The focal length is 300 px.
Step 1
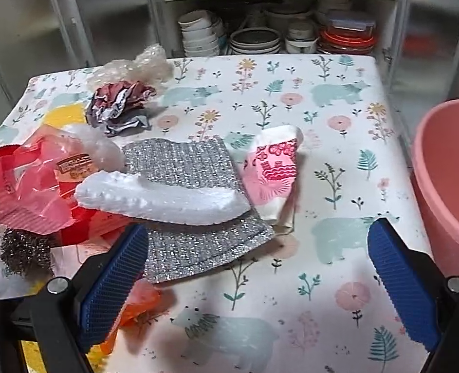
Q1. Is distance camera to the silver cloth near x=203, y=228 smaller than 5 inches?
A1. No

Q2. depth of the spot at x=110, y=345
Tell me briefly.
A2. About 6.7 inches.

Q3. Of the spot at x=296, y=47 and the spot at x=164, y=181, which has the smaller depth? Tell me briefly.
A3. The spot at x=164, y=181 is in front.

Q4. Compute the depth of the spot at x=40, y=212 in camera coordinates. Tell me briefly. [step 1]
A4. Depth: 7.5 inches.

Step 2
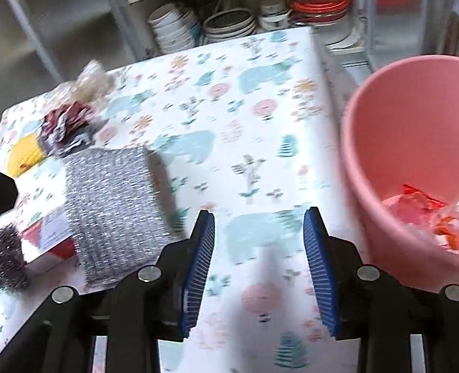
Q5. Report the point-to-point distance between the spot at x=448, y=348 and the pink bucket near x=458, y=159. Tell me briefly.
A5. 13.6 inches

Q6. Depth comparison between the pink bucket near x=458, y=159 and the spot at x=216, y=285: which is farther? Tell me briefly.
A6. The pink bucket near x=458, y=159 is deeper.

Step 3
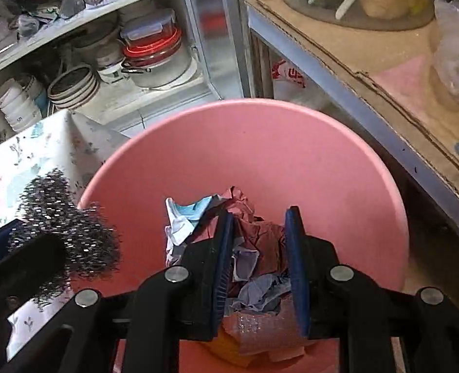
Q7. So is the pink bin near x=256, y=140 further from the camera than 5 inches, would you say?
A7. Yes

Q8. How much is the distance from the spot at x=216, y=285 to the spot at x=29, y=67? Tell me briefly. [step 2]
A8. Looks like 42.6 inches.

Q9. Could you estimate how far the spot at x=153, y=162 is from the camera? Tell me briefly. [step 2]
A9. 9.6 inches or so.

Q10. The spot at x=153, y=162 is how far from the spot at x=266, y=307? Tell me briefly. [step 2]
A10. About 5.7 inches.

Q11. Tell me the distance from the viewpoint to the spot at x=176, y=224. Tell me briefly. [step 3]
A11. Its depth is about 5.3 inches.

